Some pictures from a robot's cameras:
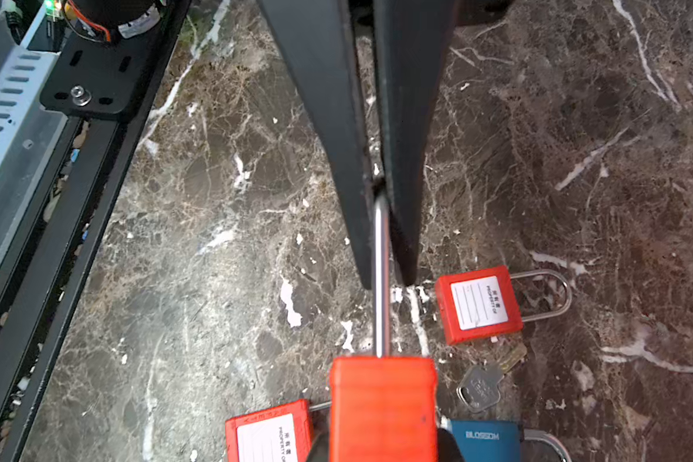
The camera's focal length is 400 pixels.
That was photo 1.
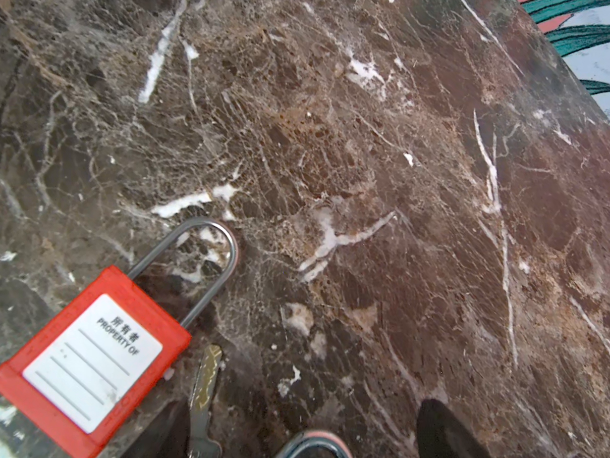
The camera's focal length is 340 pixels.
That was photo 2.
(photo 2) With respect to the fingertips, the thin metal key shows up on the left side of the frame.
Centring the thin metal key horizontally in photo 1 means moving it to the left.
